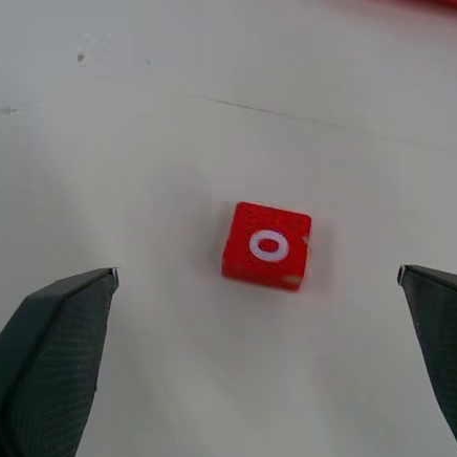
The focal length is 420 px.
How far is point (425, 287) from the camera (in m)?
0.092
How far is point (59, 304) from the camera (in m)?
0.072
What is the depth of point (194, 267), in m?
0.177
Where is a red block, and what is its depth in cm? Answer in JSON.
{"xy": [264, 254], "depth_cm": 16.9}
